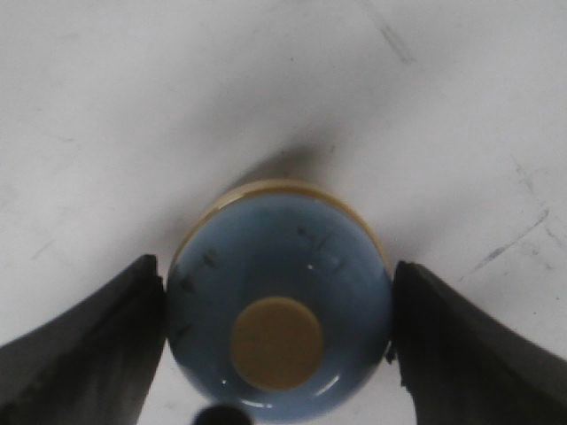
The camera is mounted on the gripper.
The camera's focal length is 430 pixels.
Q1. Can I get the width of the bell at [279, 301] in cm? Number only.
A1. 5.5

